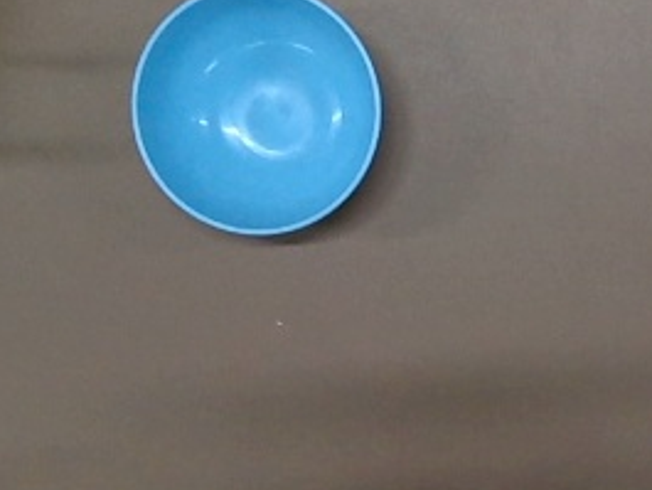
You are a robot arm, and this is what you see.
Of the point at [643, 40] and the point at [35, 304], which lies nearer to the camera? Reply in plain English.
The point at [643, 40] sits closer.
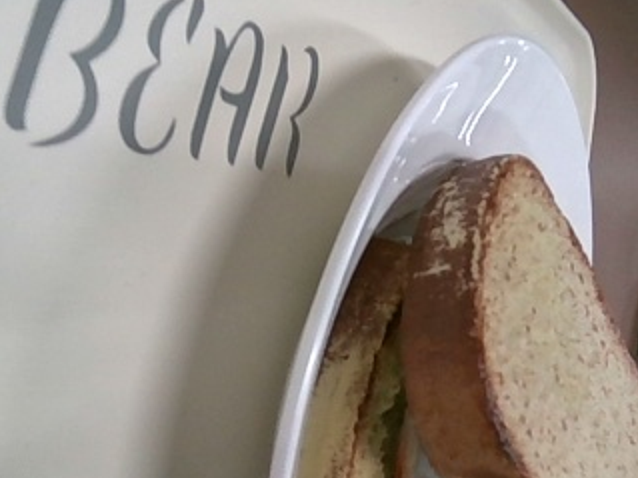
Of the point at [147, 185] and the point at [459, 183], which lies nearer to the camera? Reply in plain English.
The point at [147, 185] sits closer.
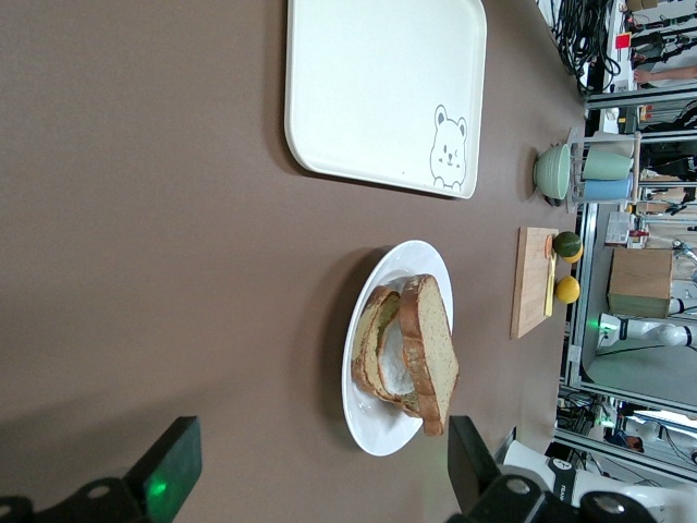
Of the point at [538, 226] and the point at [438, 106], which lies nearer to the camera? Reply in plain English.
The point at [438, 106] sits closer.
